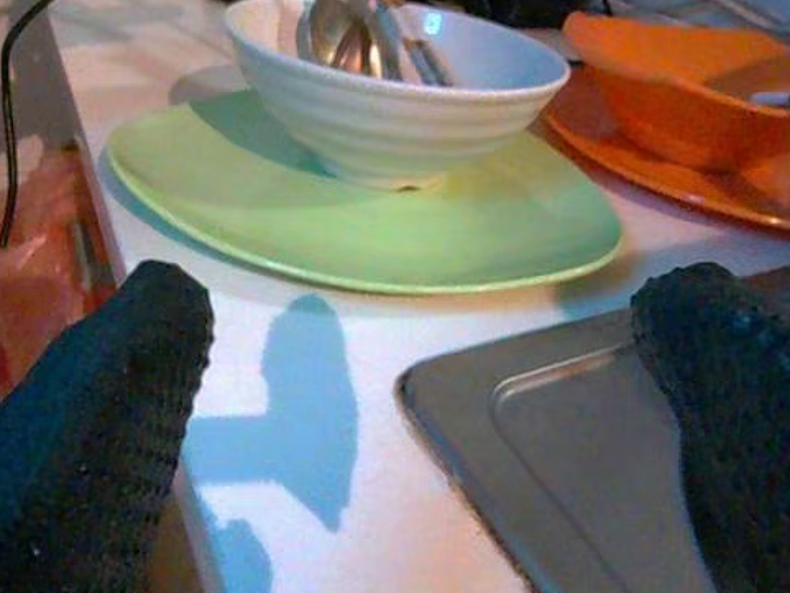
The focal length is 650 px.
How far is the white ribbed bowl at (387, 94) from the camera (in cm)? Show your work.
Real size ≈ 12.2 cm
Endpoints: (248, 81), (539, 110)
Size in the image = √((539 - 248)² + (110 - 81)²) = 292 px
Depth = focal length · real size / size in the image = 650 · 12.2 / 292 = 27.2 cm
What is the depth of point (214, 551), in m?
0.158
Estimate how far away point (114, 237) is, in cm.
25.9
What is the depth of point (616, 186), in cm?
35.8
